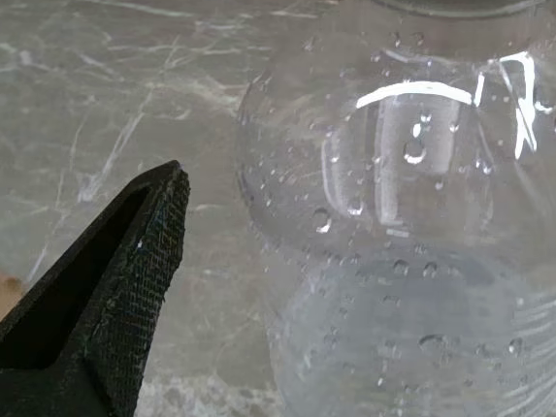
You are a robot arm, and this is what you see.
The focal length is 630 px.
Operator: Check: the point at 17,105 nearer than 900 mm to camera?
Robot: yes
Operator: Check: the point at 193,80 nearer than 900 mm to camera?
Robot: yes
Operator: Check: the point at 85,184 nearer than 700 mm to camera?
Robot: yes
Operator: Check: the point at 294,14 nearer than 600 mm to camera?
Robot: yes
Operator: Check: the point at 66,226 nearer than 600 mm to camera?
Robot: yes
Operator: Check: the point at 86,377 nearer than 50 mm to camera?
Robot: no
